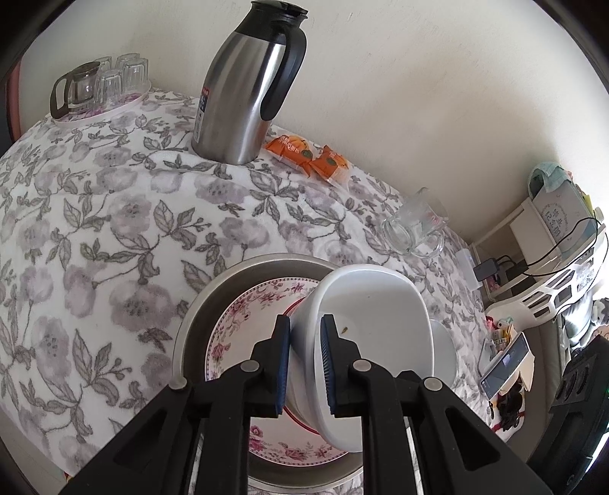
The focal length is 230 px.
**Question:** Depth order question: does the spot at pixel column 434, row 386 come after the spot at pixel column 275, row 65 going away from the camera?
**Answer:** No.

**Question:** How far is the spot at pixel column 335, row 307 to the spot at pixel column 275, row 65 (cm)? Number only.
**Answer:** 30.2

**Question:** Pick the farther one: the spot at pixel column 339, row 219 or the spot at pixel column 314, row 345.
**Answer:** spot at pixel column 339, row 219

**Question:** How far away from the viewer does the spot at pixel column 332, row 410 sit (cm)? Number only.
**Answer:** 6.7

**Question:** Depth to the spot at pixel column 185, row 273, please. Report lengths in cm. Number only.
**Answer:** 23.8

**Question:** So how far away from us is the spot at pixel column 335, row 307 in this picture (cm)? Number only.
**Answer:** 17.6

**Question:** How far does the spot at pixel column 332, row 410 sit from the spot at pixel column 314, row 345 (cm)? Number only.
**Answer:** 3.6

